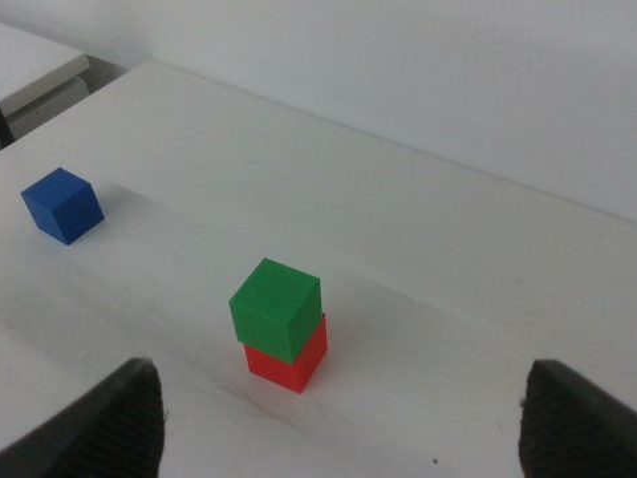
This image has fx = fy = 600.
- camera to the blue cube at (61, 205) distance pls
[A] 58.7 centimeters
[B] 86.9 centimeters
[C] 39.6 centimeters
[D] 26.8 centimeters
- A
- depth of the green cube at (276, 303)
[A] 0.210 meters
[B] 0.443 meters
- B
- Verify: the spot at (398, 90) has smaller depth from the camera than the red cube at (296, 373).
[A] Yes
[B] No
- B
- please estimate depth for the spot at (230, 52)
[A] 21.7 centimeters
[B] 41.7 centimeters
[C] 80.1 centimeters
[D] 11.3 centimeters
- C
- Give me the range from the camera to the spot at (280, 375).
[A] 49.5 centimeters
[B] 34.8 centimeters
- A
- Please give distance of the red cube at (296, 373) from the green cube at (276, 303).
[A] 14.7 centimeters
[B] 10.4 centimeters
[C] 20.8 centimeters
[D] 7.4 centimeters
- D
